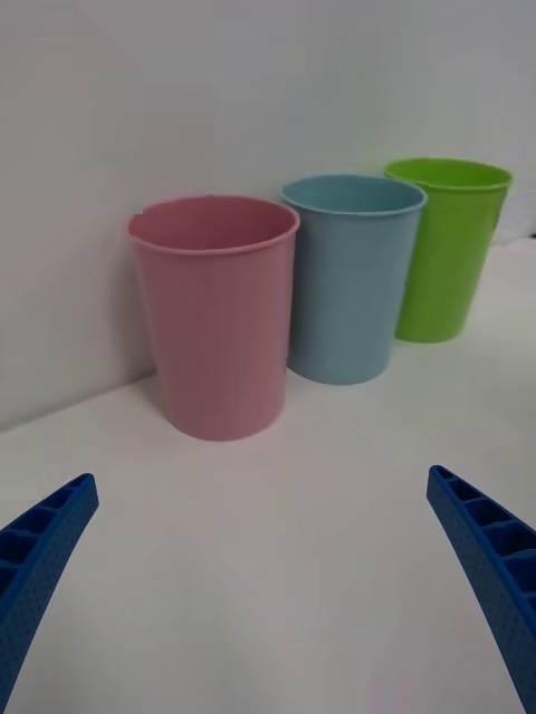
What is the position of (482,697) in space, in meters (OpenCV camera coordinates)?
(0.144, 0.225, 0.289)

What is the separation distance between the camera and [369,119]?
1.867 feet

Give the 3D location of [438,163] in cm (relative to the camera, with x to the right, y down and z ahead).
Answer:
(25.1, -28.7, 63.6)

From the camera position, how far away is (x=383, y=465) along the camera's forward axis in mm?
455

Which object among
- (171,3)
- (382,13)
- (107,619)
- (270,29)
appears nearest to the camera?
(107,619)

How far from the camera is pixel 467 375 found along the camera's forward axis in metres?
0.578

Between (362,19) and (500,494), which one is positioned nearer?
(500,494)

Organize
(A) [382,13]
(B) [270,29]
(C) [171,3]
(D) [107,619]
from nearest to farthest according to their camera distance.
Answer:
1. (D) [107,619]
2. (C) [171,3]
3. (B) [270,29]
4. (A) [382,13]

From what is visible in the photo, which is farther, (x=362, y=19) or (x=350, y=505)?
(x=362, y=19)

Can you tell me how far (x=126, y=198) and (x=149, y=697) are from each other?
0.432 m

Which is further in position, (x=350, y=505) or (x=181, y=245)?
(x=181, y=245)

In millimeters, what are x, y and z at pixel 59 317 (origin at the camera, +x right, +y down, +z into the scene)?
(-226, -46, 477)

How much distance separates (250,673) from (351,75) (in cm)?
61.4

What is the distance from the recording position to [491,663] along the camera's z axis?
30.4cm

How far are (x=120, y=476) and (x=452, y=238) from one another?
0.477 m

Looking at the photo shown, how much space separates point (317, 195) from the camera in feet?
1.830

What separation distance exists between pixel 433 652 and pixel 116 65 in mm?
548

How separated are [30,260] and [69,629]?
33.2 cm

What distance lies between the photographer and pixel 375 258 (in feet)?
1.524

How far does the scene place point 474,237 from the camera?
1.788ft

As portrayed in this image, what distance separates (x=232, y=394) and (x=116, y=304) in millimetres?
180

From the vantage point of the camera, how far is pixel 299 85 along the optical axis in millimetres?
495

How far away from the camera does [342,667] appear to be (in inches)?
12.01
